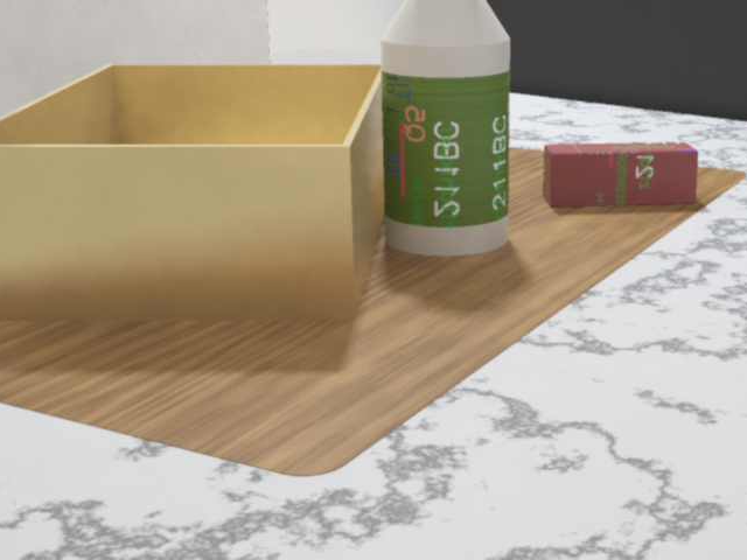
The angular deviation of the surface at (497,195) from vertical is 0 degrees.
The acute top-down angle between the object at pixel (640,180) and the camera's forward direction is 89 degrees.
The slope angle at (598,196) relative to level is 90 degrees.
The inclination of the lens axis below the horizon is 17 degrees.
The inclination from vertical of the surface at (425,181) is 0 degrees.
